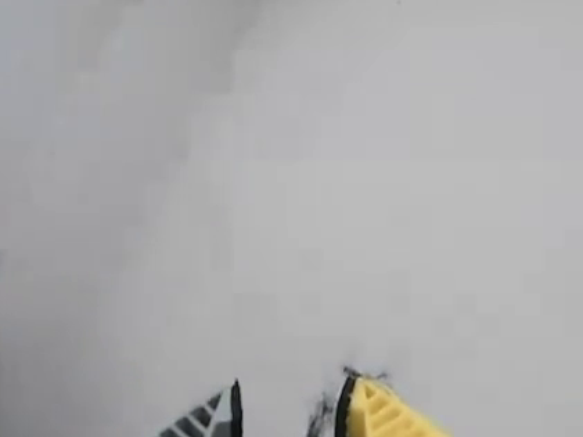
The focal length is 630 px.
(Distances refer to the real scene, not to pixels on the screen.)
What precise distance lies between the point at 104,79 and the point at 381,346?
110.5 centimetres

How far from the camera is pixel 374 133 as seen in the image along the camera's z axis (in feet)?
3.65

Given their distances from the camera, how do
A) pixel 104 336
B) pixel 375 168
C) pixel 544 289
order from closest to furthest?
pixel 544 289 → pixel 375 168 → pixel 104 336

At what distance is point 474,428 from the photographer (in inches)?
30.83

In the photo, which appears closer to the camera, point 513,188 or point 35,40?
point 513,188

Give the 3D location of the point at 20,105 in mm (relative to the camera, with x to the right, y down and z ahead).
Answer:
(-692, -288, 1605)

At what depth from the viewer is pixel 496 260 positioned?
84.7cm

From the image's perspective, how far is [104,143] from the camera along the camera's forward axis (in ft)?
5.29

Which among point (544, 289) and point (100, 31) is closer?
point (544, 289)

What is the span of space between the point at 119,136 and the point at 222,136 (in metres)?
0.31

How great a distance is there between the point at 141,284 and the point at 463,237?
82.1 cm

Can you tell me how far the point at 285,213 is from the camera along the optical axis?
119.8 centimetres

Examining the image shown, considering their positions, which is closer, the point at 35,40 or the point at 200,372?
the point at 200,372

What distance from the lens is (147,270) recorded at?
4.785ft

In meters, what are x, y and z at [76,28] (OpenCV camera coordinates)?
(-0.566, -0.501, 1.661)

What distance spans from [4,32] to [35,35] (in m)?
0.07

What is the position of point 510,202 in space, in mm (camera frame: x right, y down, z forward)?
(298, -22, 864)

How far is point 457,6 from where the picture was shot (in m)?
1.09

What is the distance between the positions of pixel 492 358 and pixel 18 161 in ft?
4.25

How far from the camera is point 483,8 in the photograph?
104.2 cm

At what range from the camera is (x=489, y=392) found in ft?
2.58

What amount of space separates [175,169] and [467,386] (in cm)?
98.6

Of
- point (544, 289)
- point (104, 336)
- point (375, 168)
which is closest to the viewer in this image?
point (544, 289)
